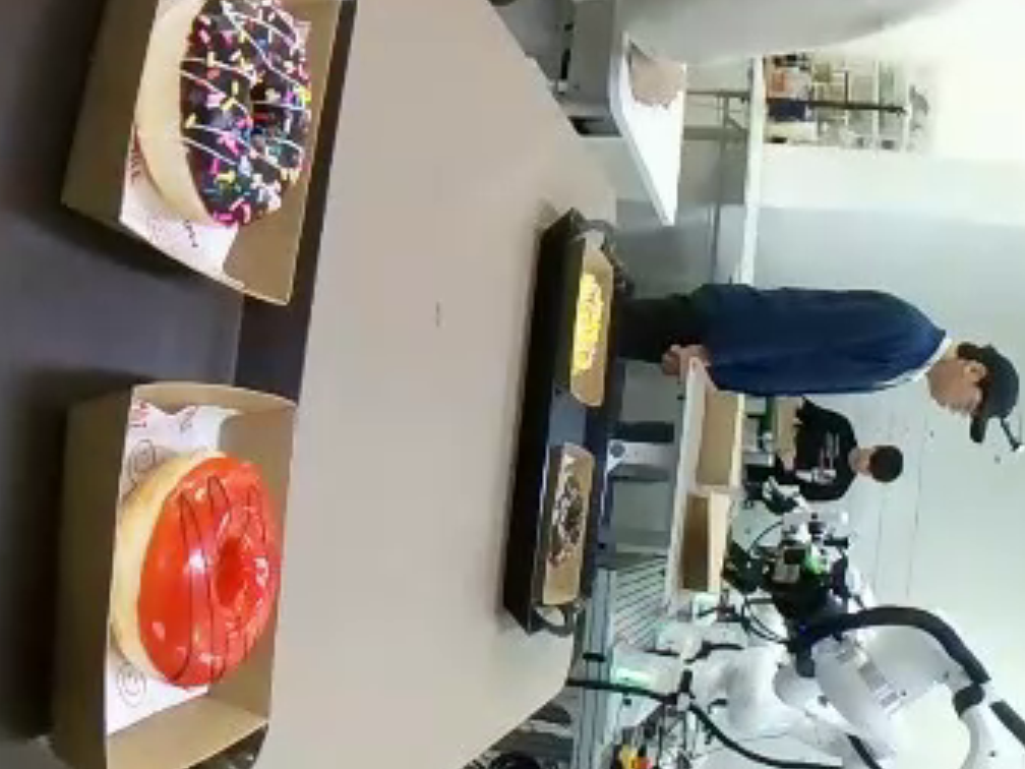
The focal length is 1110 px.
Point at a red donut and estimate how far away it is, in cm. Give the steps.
Location: (196, 575)
Endpoints: (186, 685), (208, 451)
Size in pixels = √((208 - 186)² + (685 - 451)²) = 235 px
Physical size ≈ 9.0 cm
Distance from the camera = focal length · physical size / size in pixels = 1110 · 9.0 / 235 = 42.5 cm
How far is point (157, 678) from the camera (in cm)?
39.1
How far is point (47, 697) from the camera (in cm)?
36.1
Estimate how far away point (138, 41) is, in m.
0.33
